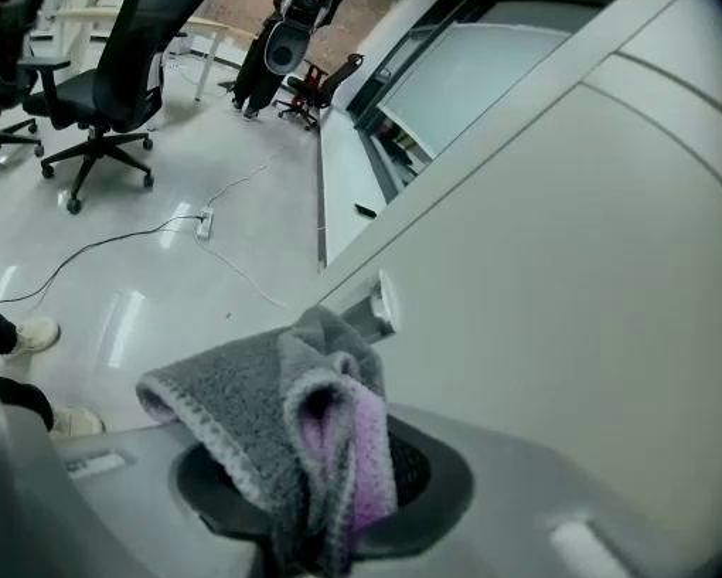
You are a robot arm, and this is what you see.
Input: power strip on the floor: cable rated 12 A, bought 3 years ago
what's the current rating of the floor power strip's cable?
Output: 12 A
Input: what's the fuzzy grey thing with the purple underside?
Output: It's a cloth, bunched up.
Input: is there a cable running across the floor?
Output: Yes, there are cables on the floor.
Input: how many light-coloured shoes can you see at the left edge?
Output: two
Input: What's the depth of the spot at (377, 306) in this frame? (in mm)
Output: 121 mm
